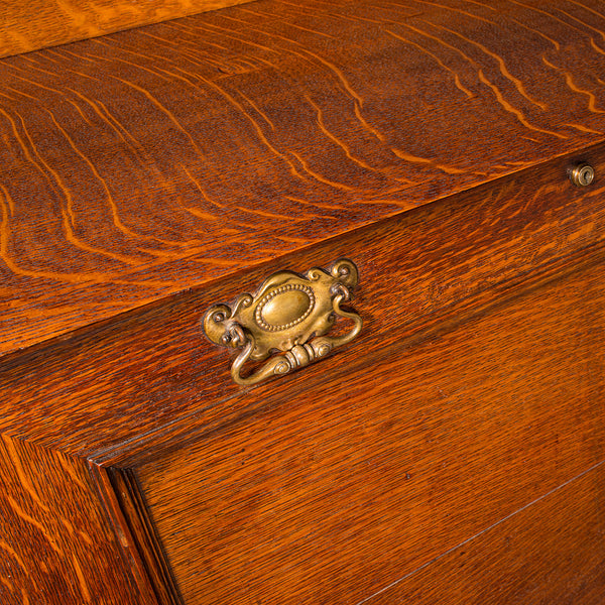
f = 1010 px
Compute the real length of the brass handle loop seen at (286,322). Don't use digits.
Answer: Four inches.
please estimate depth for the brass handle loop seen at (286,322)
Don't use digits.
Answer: Twenty-four inches.
